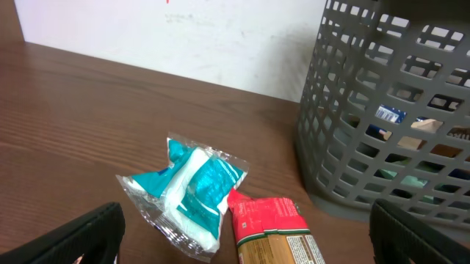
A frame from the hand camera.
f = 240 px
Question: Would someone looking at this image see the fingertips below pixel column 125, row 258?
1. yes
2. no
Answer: 2

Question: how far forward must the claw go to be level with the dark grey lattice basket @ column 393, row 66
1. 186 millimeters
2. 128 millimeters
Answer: 2

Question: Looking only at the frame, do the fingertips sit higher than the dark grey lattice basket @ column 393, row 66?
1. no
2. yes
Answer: 1

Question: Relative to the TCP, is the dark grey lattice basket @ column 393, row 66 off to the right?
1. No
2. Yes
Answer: 2

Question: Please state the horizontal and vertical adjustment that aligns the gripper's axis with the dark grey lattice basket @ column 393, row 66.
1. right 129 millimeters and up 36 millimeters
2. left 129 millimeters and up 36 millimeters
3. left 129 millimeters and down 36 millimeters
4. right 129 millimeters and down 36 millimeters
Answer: 1

